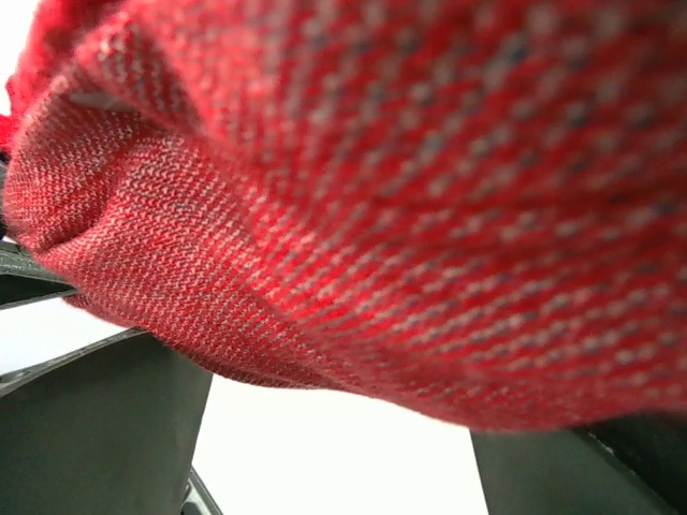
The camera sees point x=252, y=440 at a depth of 50 cm.
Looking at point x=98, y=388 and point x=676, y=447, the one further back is point x=98, y=388.
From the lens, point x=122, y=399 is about 8 cm away.
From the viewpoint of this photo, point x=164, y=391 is 10 cm away.
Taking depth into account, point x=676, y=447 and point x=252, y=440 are 51 cm apart.
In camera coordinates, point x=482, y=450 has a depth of 12 cm.
